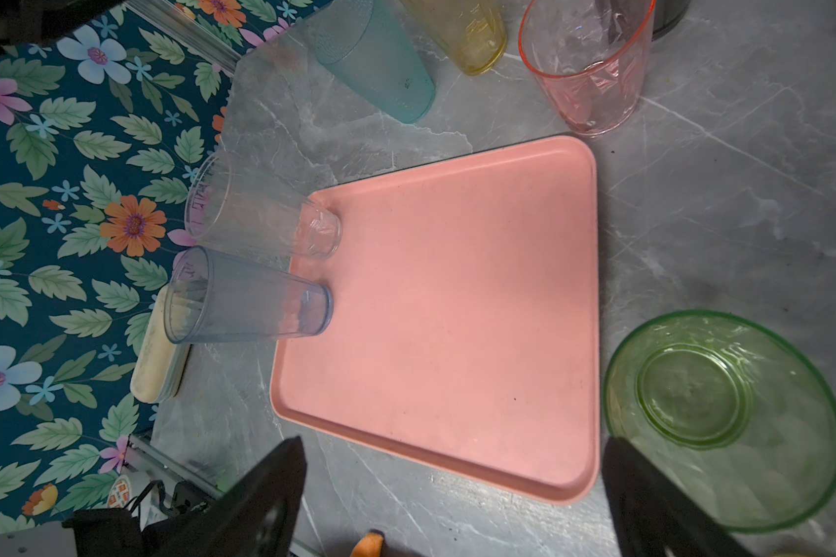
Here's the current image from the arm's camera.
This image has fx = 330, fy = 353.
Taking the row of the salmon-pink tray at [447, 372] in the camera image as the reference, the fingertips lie below it.
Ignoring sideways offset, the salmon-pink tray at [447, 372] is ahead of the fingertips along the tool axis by 173 millimeters.
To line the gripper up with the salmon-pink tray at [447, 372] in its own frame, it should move 2 millimeters to the right and 131 millimeters down.
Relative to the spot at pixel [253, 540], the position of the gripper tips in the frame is higher.
